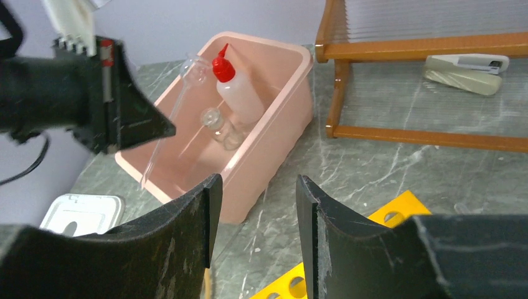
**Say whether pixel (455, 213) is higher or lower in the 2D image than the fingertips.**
lower

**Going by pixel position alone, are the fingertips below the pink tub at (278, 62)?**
yep

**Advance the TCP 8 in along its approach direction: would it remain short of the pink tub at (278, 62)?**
yep

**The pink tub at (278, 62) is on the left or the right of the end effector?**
right

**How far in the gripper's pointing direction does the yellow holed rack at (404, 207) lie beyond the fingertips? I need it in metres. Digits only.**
0.059

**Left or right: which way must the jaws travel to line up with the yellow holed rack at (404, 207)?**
right

